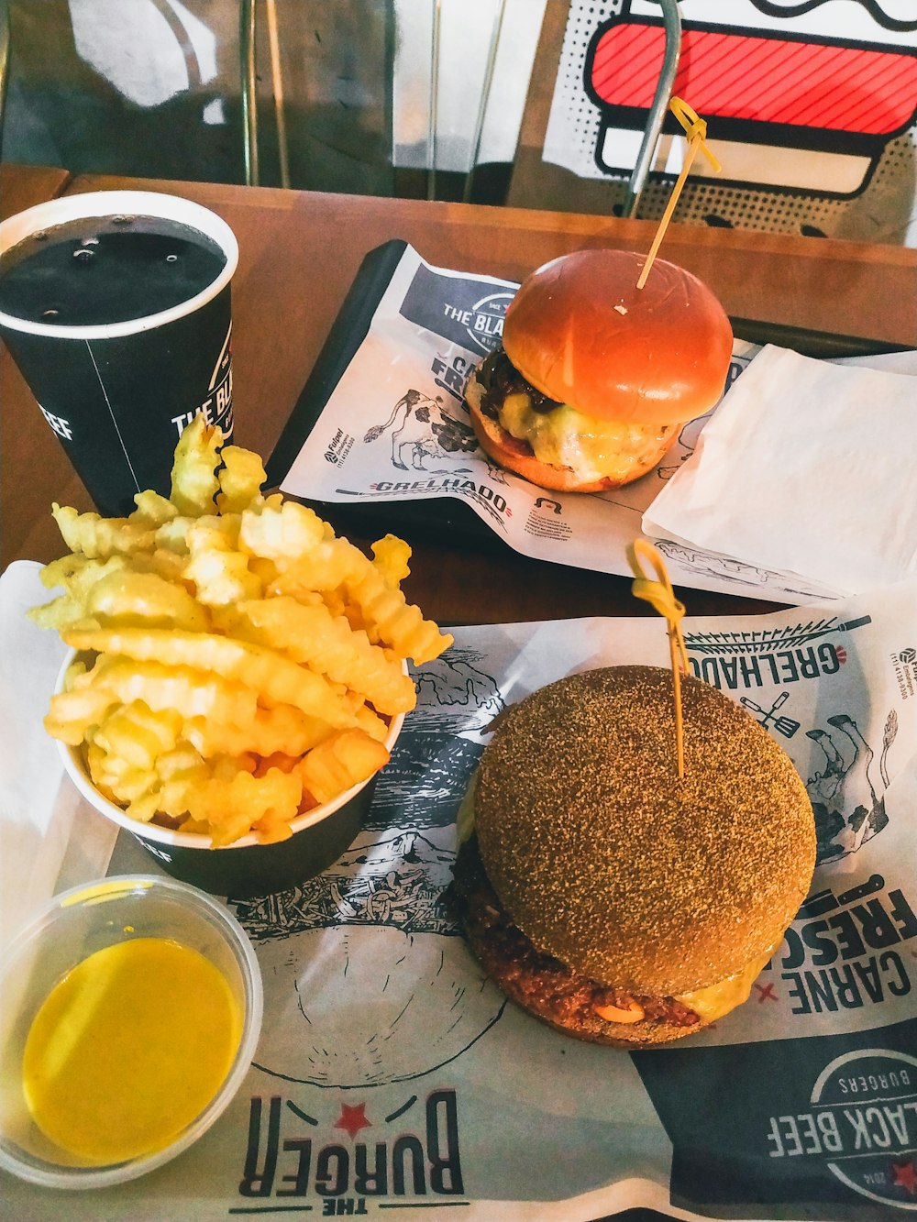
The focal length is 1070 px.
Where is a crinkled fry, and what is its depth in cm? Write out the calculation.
Position in the image: (223, 663)
Opposite edges: (69, 628), (350, 711)
Size in pixels = sqrt((350 - 69)^2 + (711 - 628)^2) = 293 px
Real size ≈ 7.8 cm
Depth = focal length * real size / size in pixels = 1070 * 7.8 / 293 = 28.5 cm
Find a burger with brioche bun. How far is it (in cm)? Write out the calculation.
Position in the image: (631, 857)
Opposite edges: (598, 1040), (664, 670)
Size in pixels = sqrt((664 - 598)^2 + (1040 - 670)^2) = 376 px
Real size ≈ 12.4 cm
Depth = focal length * real size / size in pixels = 1070 * 12.4 / 376 = 35.3 cm
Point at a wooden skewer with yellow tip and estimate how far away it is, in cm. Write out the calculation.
Position in the image: (674, 620)
Opposite edges: (645, 539), (684, 774)
Size in pixels = sqrt((684 - 645)^2 + (774 - 539)^2) = 238 px
Real size ≈ 6.6 cm
Depth = focal length * real size / size in pixels = 1070 * 6.6 / 238 = 29.7 cm
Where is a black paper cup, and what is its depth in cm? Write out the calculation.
Position in the image: (244, 853)
Opposite edges: (80, 792), (347, 848)
Size in pixels = sqrt((347 - 80)^2 + (848 - 792)^2) = 273 px
Real size ≈ 8.8 cm
Depth = focal length * real size / size in pixels = 1070 * 8.8 / 273 = 34.5 cm
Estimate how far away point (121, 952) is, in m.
0.349
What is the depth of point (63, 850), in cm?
38.3
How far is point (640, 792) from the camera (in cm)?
35.0
